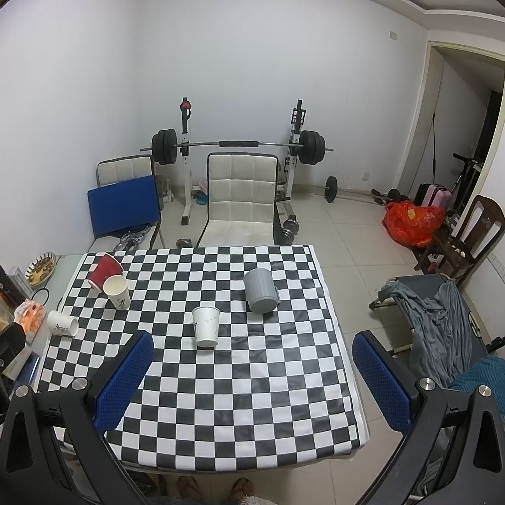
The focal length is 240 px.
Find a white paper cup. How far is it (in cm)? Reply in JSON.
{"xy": [206, 325], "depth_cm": 58.9}
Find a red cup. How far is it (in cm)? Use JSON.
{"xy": [105, 270], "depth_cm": 68.2}
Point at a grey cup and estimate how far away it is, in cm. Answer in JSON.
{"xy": [261, 289], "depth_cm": 65.7}
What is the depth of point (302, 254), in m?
0.883
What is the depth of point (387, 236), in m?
2.297
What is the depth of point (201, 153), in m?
2.228
